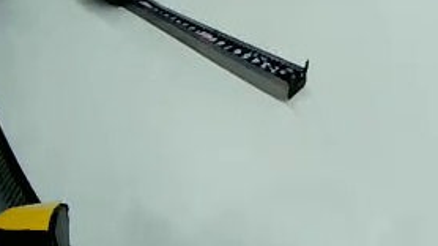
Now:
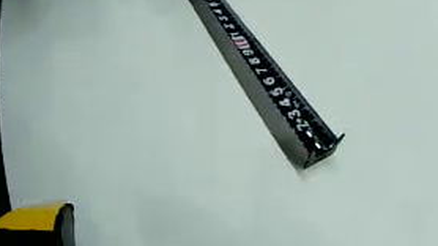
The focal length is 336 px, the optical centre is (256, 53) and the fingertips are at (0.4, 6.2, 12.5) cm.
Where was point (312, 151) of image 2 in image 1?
[290, 83]
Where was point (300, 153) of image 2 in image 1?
[279, 90]
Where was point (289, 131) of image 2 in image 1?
[264, 78]
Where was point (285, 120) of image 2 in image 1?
[260, 71]
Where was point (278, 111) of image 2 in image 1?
[253, 67]
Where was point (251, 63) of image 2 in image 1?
[219, 45]
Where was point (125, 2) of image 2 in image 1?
[93, 40]
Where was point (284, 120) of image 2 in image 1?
[259, 72]
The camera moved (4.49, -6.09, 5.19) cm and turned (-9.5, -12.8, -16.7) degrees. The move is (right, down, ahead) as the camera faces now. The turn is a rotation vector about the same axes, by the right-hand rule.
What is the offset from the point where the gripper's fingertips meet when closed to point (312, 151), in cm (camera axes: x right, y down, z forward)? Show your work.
Match in image 1: (290, 83)
Lens distortion: small
Corrected for the turn = (290, 83) rotated by (9.5, 12.8, 16.7) degrees = (365, 48)
Parallax in y = 48 - 151 = -103 px
Pixels from centre = 48 - 53 = -5 px
Depth = (focal length * move down - pixels from centre * move ahead) / parallax = (336 * (-6.09) - (-5) * 5.19) / (-103) = (-2046.24 - (-25.95)) / (-103) = -2020.29 / (-103) = 19.6 cm
Right of the camera ~ 3.4 cm
Down from the camera ~ 6.0 cm
From the fingertips = (right, down, depth) - fingertips = (3.4, 6.0, 19.6) - (0.4, 6.2, 12.5) = (3.0, -0.2, 7.1) cm
Would closing now pinch that exact spot? no
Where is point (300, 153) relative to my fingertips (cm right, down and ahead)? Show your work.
Match in image 1: (279, 90)
Lens distortion: small
Corrected for the turn = (279, 90) rotated by (9.5, 12.8, 16.7) degrees = (352, 51)
Parallax in y = 51 - 153 = -102 px
Pixels from centre = 51 - 53 = -2 px
Depth = (focal length * move down - pixels from centre * move ahead) / parallax = (336 * (-6.09) - (-2) * 5.19) / (-102) = (-2046.24 - (-10.38)) / (-102) = -2035.86 / (-102) = 20.0 cm
Right of the camera ~ 2.7 cm
Down from the camera ~ 6.2 cm
From the fingertips = (right, down, depth) - fingertips = (2.7, 6.2, 20.0) - (0.4, 6.2, 12.5) = (2.3, 0.0, 7.5) cm
Would closing now pinch that exact spot? no
